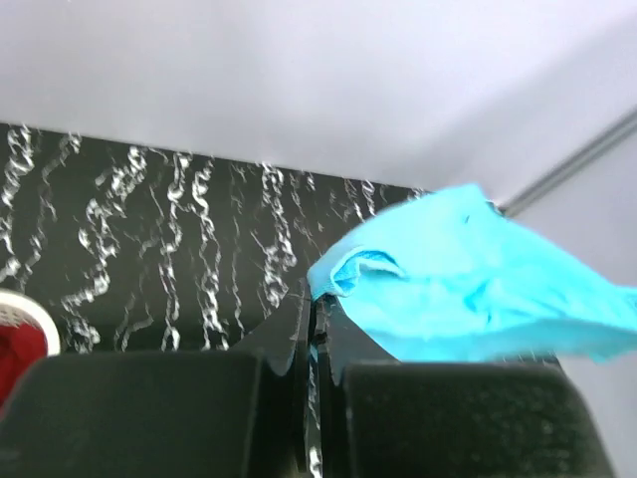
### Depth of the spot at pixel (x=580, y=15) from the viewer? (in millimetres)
555 mm

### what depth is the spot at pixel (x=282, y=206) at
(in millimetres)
718 mm

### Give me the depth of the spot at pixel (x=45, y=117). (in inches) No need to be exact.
23 in

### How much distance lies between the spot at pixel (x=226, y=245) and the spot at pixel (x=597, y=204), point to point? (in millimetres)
772 mm

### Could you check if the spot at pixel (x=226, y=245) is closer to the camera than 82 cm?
yes

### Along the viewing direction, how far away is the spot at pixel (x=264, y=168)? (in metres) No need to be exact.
0.74 m

